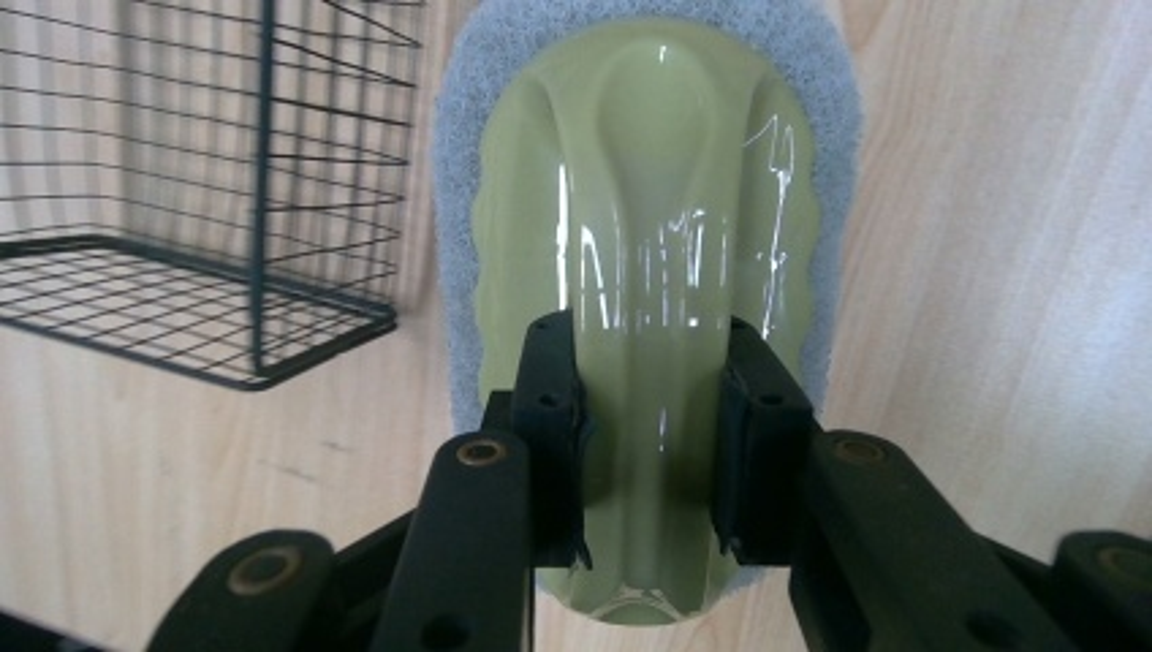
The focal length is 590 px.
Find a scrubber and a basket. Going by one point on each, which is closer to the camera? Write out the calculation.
Scrubber: at (650, 120), depth ≈ 7.7 cm
Basket: at (205, 115), depth ≈ 23.3 cm
Compare the depths: 7.7 < 23.3
Closer: scrubber
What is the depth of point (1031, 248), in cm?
17.8
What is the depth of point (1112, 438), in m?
0.186
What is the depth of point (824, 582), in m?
0.069
